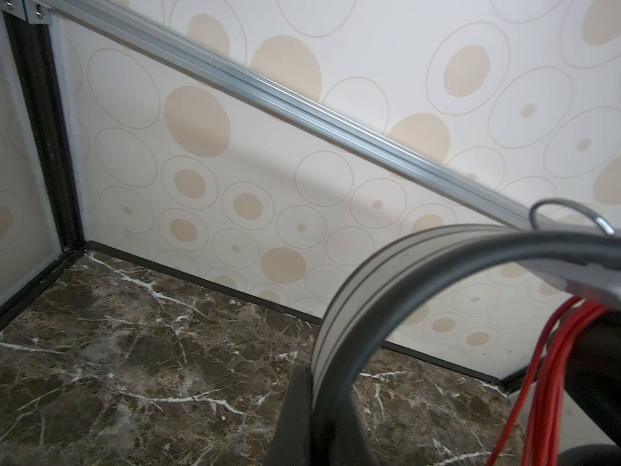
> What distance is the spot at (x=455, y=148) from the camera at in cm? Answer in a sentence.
The camera is separated from the spot at (x=455, y=148) by 41.1 cm.
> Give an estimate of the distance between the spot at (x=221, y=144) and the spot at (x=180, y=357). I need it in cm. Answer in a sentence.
The real-world distance between the spot at (x=221, y=144) and the spot at (x=180, y=357) is approximately 36.0 cm.
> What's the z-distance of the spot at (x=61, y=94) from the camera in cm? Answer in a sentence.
The camera sees the spot at (x=61, y=94) at a depth of 40.9 cm.
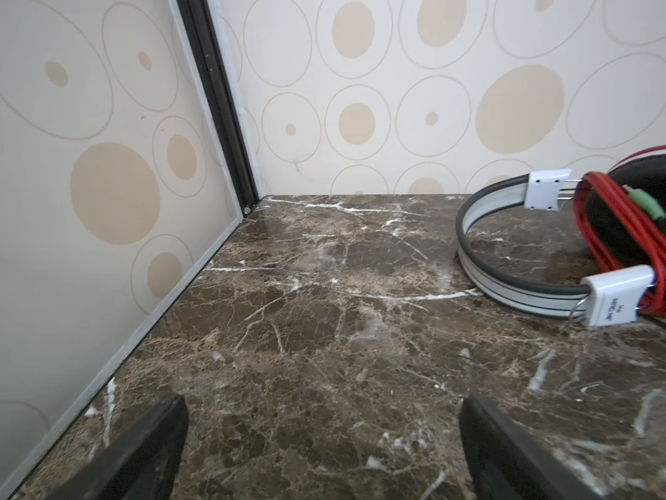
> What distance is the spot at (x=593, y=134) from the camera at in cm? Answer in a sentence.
The camera is separated from the spot at (x=593, y=134) by 39.2 cm.
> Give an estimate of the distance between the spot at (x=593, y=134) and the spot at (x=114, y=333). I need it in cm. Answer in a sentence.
The real-world distance between the spot at (x=593, y=134) and the spot at (x=114, y=333) is approximately 64.7 cm.
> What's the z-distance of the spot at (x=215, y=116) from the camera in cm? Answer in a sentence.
The camera sees the spot at (x=215, y=116) at a depth of 44.4 cm.
